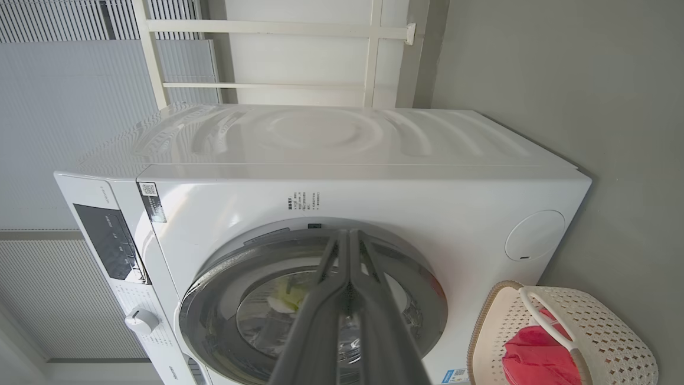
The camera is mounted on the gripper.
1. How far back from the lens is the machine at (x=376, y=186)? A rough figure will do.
37 centimetres
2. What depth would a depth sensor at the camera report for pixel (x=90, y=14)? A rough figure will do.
95 centimetres
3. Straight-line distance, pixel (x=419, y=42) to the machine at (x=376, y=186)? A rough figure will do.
83 centimetres
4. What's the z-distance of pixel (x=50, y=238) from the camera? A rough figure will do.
132 centimetres
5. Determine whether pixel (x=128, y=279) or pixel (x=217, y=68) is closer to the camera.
pixel (x=128, y=279)
